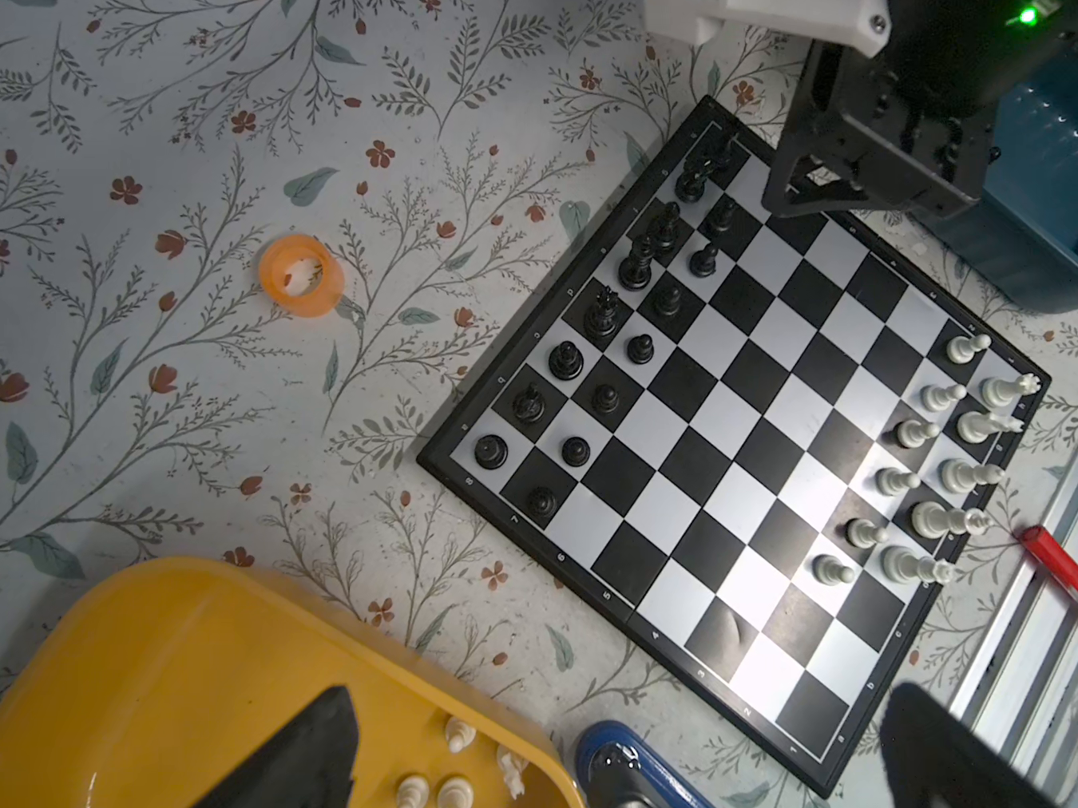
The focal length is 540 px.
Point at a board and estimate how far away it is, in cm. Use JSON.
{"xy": [743, 442], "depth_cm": 31.6}
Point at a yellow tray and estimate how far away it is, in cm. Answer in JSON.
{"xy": [195, 649], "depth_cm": 27.7}
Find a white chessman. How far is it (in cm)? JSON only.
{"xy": [998, 393], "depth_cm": 33.2}
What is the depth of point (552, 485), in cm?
29.9
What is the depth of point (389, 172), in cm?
33.2
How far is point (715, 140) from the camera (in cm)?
34.0
